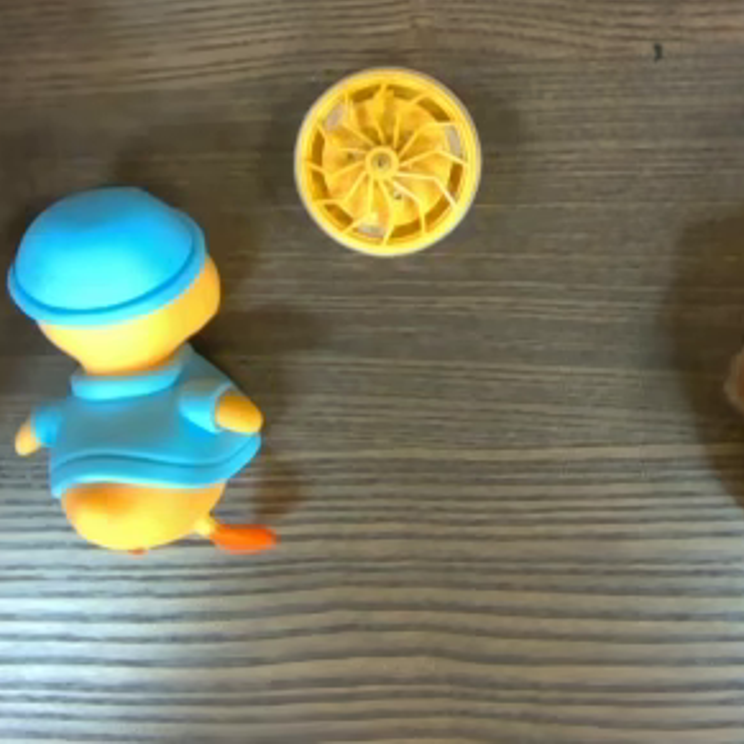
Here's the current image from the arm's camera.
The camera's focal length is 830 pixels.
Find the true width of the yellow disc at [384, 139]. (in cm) It's about 5 cm across.
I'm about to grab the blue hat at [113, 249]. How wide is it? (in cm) It measures about 5 cm.
